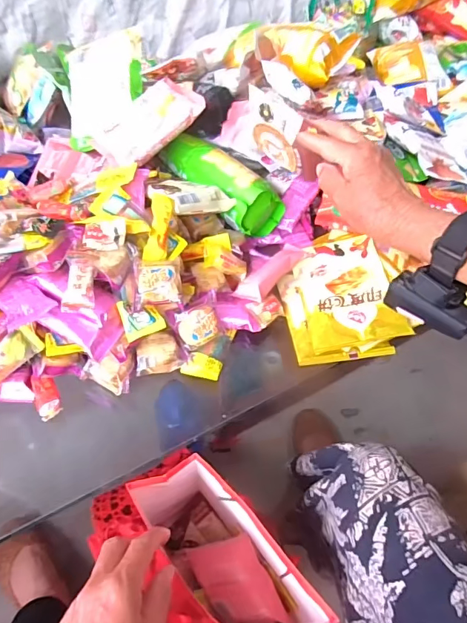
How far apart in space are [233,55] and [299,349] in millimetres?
464

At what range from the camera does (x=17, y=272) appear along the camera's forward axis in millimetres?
413

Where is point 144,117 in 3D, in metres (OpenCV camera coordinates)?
(-0.112, -0.243, 0.543)

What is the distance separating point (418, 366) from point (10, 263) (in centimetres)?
84.8

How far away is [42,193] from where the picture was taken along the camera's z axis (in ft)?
1.522

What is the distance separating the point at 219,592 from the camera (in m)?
0.519

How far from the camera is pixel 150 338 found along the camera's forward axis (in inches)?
17.62

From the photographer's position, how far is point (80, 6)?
0.787 m

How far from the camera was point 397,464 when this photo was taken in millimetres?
395

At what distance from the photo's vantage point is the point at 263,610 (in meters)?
0.485

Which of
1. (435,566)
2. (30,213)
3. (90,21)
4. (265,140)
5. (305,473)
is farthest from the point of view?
(90,21)

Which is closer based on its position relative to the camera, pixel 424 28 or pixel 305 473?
pixel 305 473

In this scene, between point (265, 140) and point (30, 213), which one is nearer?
point (30, 213)

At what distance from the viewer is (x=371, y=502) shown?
38.1 cm

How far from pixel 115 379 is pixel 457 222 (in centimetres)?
32.6

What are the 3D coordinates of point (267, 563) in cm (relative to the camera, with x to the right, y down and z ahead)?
(3.7, 27.9, 48.1)

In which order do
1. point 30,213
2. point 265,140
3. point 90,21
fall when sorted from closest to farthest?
point 30,213
point 265,140
point 90,21

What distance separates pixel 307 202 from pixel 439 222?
0.798ft

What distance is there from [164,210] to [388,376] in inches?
28.74

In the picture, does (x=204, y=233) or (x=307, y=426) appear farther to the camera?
(x=307, y=426)

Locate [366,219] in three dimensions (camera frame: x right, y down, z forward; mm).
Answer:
(115, -80, 375)

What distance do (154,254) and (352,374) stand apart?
27.47 inches

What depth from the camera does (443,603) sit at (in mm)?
339
